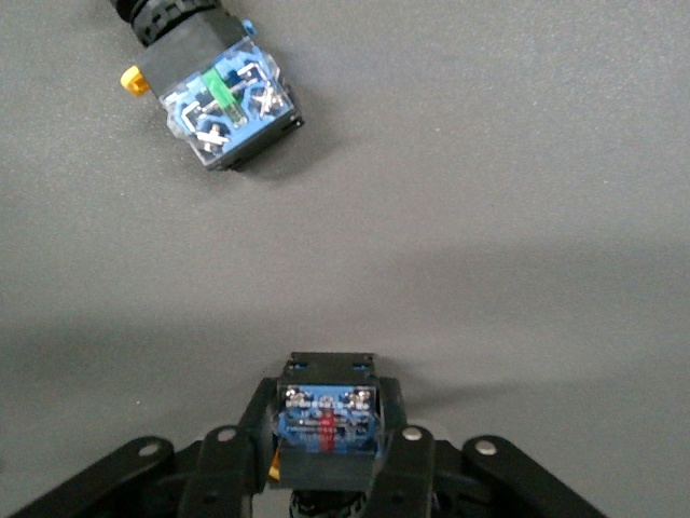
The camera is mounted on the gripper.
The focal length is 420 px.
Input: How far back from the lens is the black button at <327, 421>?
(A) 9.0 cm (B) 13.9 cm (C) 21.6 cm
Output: (B) 13.9 cm
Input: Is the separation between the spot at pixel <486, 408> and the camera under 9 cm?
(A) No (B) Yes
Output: (A) No
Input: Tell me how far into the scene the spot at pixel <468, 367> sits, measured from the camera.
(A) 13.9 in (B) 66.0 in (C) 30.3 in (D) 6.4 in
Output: (D) 6.4 in
